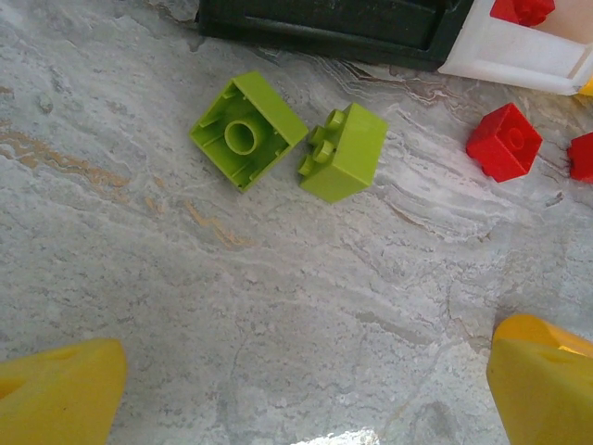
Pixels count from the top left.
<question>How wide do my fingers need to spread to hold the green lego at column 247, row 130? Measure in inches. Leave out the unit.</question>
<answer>1.4</answer>
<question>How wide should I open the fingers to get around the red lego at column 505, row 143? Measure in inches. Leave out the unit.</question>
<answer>1.4</answer>
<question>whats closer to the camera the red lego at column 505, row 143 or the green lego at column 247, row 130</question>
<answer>green lego</answer>
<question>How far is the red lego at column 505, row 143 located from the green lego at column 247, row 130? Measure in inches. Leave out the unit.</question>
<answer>6.0</answer>
